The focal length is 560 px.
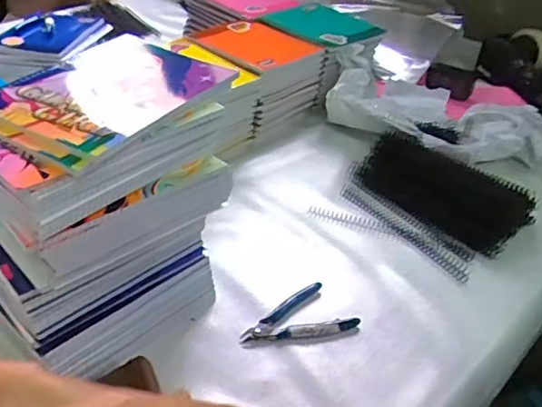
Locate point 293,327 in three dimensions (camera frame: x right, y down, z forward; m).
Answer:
(0.024, 0.133, 0.605)

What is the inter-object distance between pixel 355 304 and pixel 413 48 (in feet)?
2.37

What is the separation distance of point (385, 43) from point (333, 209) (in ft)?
1.65

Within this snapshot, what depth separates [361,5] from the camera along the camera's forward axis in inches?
48.74

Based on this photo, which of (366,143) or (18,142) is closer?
(18,142)

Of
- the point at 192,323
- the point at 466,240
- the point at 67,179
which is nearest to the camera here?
the point at 67,179

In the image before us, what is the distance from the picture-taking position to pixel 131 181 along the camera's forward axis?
1.577 ft

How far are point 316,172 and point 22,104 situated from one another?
0.52 metres

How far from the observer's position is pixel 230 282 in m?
0.67

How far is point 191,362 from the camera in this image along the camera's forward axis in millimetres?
556

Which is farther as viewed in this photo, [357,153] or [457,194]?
[357,153]

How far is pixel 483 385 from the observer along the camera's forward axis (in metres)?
0.62

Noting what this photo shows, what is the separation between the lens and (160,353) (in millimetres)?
563

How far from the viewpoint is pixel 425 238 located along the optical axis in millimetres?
756

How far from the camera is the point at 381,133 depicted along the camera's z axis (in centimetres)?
93.3

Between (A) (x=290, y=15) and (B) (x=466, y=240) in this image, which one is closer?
(B) (x=466, y=240)

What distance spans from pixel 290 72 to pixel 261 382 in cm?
54.9

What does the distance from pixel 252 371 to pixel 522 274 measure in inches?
15.18

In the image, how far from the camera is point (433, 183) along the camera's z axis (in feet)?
2.70

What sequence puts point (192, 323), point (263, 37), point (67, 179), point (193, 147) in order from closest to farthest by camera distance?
point (67, 179) → point (193, 147) → point (192, 323) → point (263, 37)

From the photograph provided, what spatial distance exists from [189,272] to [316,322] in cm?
14.8

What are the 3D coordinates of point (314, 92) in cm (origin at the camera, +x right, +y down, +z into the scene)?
(7.7, -19.7, 100.4)

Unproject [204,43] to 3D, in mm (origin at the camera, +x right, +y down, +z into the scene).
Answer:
(-117, -283, 989)
